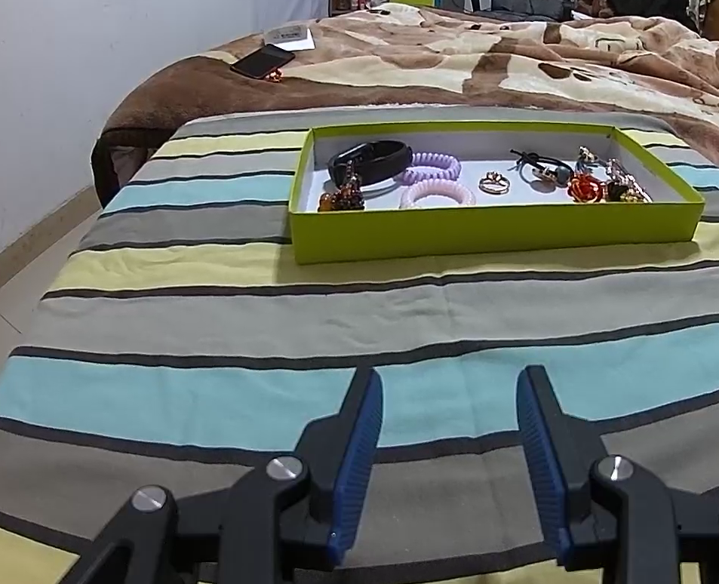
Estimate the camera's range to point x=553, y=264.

257 mm

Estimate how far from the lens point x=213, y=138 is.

454 mm

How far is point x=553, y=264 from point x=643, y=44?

1335 mm

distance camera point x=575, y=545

62 mm

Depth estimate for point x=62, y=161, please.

1277 mm

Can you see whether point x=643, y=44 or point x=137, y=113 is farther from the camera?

point x=643, y=44

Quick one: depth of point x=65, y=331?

235 mm

